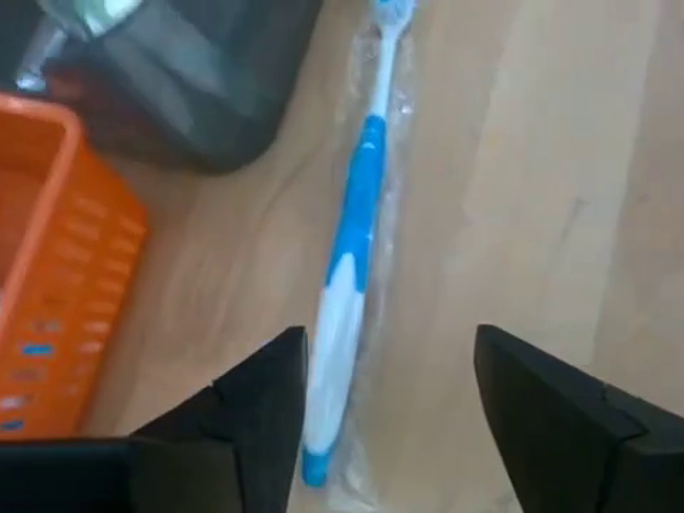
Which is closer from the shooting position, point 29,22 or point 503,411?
point 503,411

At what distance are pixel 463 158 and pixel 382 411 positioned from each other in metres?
0.08

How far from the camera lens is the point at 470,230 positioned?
14.5 centimetres

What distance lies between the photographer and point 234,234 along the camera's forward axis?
16.1 centimetres

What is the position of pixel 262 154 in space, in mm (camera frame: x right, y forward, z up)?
(-28, 165, 36)

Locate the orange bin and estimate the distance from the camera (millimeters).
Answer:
(2,257), 175 millimeters

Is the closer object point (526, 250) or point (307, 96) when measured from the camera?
point (526, 250)

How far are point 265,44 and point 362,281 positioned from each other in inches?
3.07

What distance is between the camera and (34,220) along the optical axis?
0.11 m

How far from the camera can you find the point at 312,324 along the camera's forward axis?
149 millimetres

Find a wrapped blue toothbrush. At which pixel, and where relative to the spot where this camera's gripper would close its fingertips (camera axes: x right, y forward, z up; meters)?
(349,271), offset (-0.009, 0.033, 0.016)

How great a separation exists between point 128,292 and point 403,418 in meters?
0.10

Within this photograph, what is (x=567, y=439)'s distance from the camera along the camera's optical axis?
0.223 ft

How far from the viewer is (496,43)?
0.511ft

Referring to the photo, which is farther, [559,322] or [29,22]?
[29,22]

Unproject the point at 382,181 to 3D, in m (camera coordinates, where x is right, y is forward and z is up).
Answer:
(0.013, 0.154, 0.025)

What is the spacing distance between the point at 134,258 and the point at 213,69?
0.07m

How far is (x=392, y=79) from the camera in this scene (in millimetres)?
161

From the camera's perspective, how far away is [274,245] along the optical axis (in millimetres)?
157
